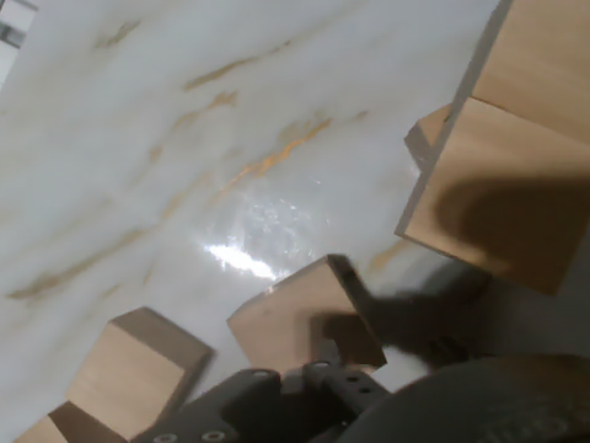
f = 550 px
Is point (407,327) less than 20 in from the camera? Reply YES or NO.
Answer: YES.
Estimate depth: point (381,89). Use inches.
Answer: Approximately 13 in.
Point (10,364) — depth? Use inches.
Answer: Approximately 14 in.
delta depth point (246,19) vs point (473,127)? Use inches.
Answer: Approximately 5 in.
